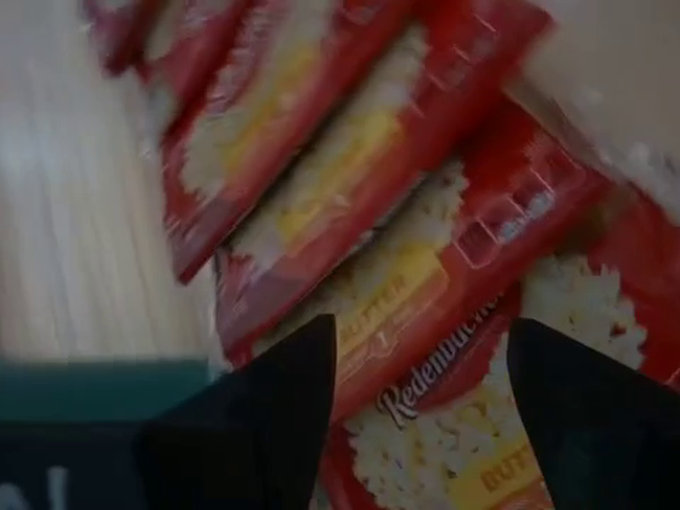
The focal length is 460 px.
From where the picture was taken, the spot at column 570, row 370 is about 7.3 centimetres away.
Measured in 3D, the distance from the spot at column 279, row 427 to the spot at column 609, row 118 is 13.6 centimetres.
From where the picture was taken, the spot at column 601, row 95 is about 13.7 centimetres away.
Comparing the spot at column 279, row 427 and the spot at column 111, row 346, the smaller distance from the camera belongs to the spot at column 279, row 427.
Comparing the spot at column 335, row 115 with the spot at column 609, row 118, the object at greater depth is the spot at column 335, row 115.
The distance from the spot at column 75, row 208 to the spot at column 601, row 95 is 34.1 centimetres.
